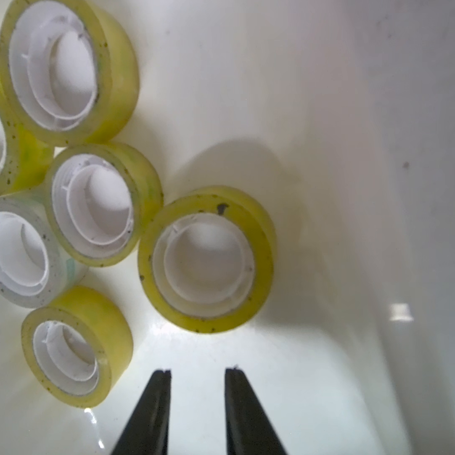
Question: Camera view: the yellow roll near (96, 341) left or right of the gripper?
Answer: left

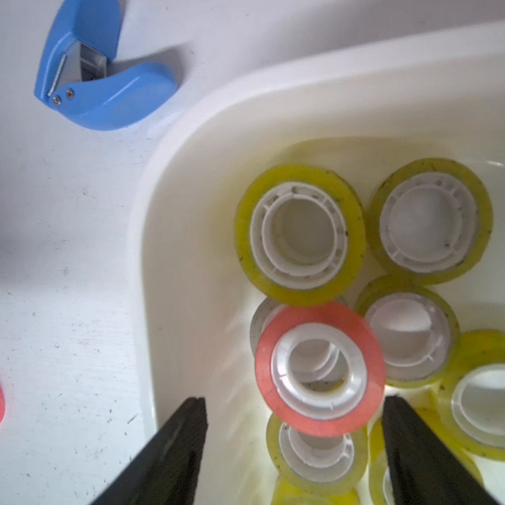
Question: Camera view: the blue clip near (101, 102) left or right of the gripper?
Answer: left

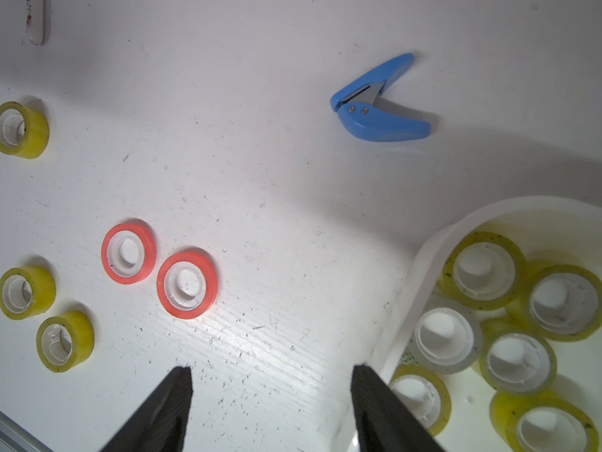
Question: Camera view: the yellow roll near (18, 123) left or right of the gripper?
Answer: left

